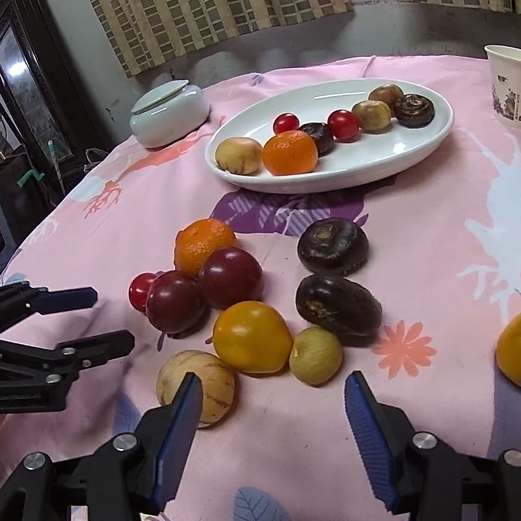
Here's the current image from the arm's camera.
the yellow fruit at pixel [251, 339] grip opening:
0.04 m
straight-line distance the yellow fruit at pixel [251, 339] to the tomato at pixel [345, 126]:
0.23 m
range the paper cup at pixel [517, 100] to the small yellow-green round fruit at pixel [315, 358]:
0.33 m
